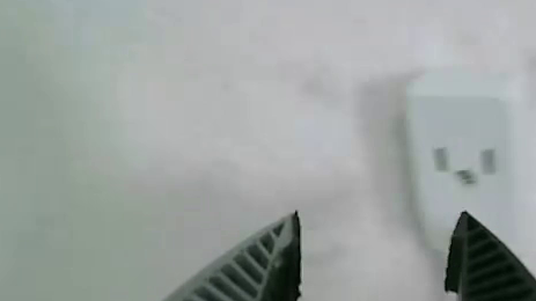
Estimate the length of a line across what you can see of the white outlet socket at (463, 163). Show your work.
Physical span ≈ 2.9 cm
Endpoints: (408, 169), (513, 159)
Apparent span = √((513 − 408)² + (169 − 159)²) = 105 px
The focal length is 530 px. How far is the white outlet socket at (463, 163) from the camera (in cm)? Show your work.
Depth = focal length × physical span ÷ apparent span = 530 × 2.9 ÷ 105 = 14.6 cm
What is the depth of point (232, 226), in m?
0.168
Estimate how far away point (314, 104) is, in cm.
14.9
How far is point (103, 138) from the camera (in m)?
0.166
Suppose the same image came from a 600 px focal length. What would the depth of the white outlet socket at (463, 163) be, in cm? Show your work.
Depth = focal length × physical span ÷ apparent span = 600 × 2.9 ÷ 105 = 16.6 cm
